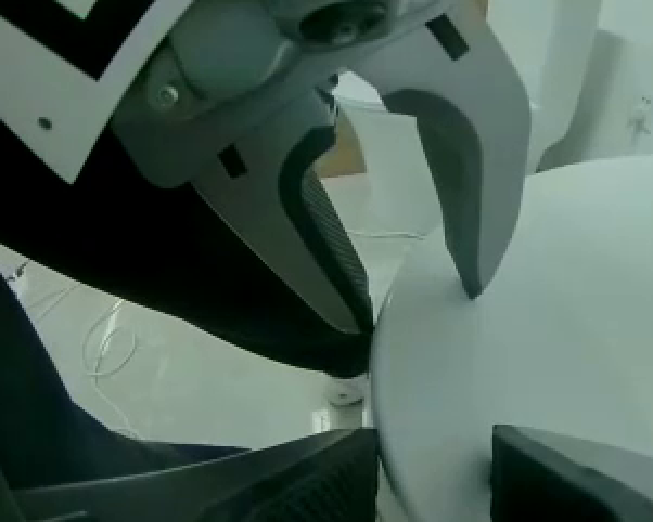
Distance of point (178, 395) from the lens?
About 855 millimetres
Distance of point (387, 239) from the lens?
About 997 millimetres
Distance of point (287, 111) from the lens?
About 89 millimetres
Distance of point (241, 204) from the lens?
About 105 millimetres
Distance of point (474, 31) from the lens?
About 72 millimetres
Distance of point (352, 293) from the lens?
About 125 millimetres
